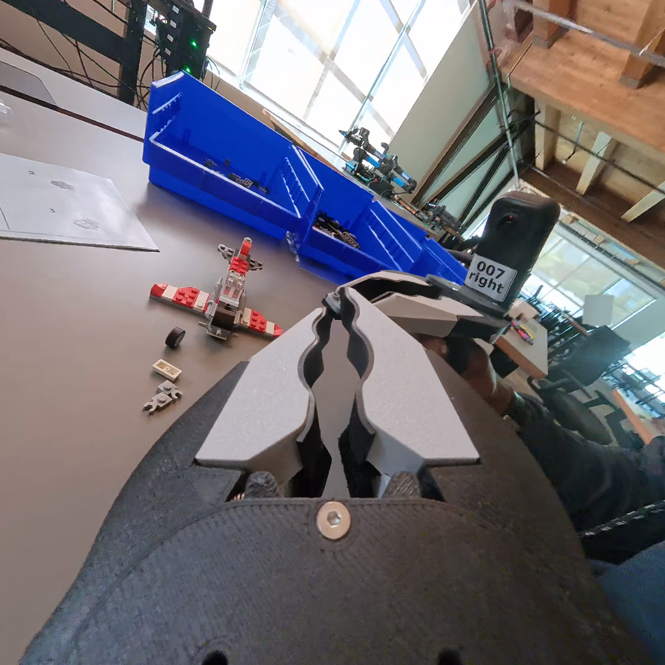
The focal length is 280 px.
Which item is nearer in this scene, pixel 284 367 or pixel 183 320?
pixel 284 367

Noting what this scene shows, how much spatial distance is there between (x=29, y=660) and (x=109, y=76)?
109.30 inches

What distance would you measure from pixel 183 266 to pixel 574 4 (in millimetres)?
5682

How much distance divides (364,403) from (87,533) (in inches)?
5.30

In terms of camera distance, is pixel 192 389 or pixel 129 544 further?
pixel 192 389

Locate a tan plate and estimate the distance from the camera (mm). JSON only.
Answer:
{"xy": [166, 369], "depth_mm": 182}

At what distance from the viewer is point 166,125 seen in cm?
38.9

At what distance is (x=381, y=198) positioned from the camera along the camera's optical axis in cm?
218.9

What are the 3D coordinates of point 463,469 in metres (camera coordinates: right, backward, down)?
(0.029, -0.062, 0.031)

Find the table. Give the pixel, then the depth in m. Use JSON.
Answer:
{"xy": [72, 360], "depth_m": 0.161}

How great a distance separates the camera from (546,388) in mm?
2153

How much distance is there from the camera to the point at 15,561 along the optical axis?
0.103 m

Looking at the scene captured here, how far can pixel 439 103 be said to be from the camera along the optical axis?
4076 millimetres

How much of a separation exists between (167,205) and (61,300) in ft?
0.685

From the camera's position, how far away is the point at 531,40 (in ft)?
12.329

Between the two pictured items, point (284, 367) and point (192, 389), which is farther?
point (192, 389)

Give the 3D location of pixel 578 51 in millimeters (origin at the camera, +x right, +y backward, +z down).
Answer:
(3110, -3521, -3547)

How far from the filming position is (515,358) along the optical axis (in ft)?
2.885

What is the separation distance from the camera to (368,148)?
220.0cm

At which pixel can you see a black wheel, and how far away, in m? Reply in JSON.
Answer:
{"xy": [175, 337], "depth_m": 0.194}

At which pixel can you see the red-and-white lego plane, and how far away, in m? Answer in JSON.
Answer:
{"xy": [223, 306], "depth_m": 0.232}
